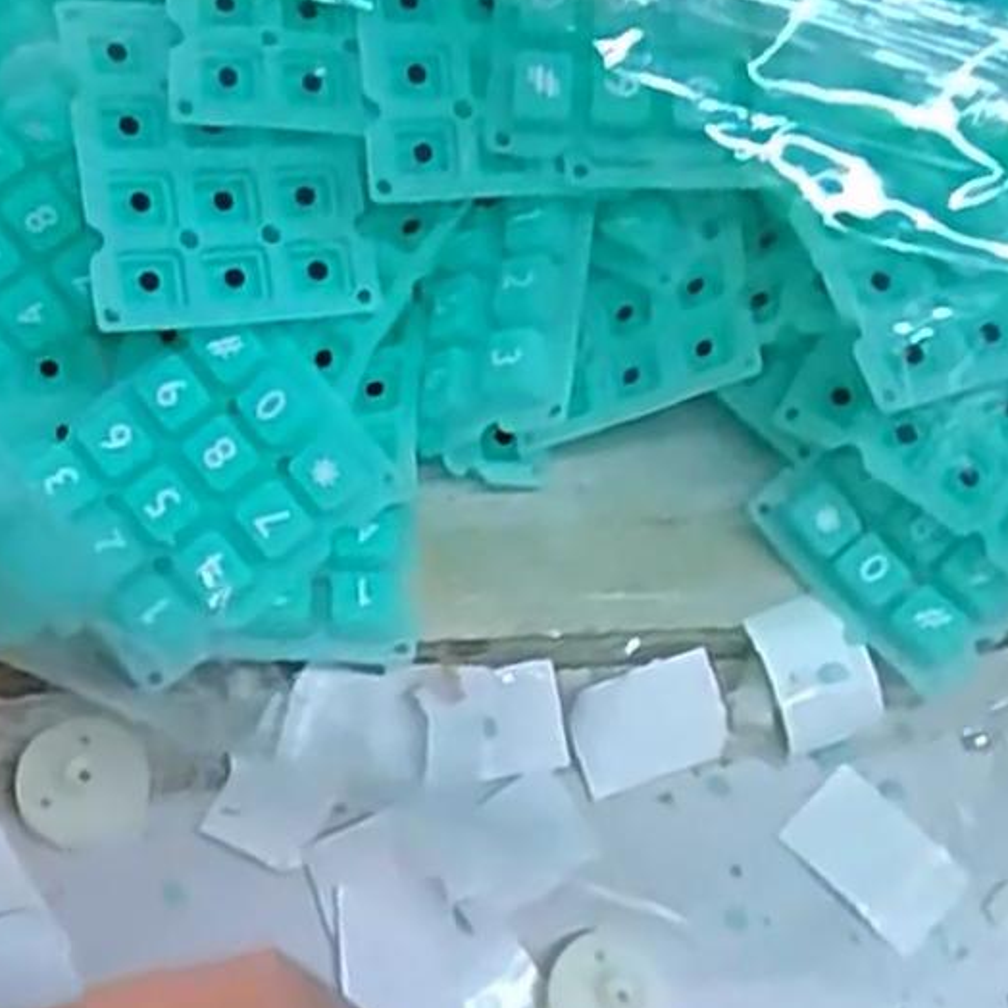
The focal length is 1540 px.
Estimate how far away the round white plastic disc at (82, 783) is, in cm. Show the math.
Opposite edges: (13, 782), (151, 782)
Physical size ~ 2.5 cm
Size in pixels = 151 - 13 = 138 px
Depth = focal length * physical size / size in pixels = 1540 * 2.5 / 138 = 27.9 cm
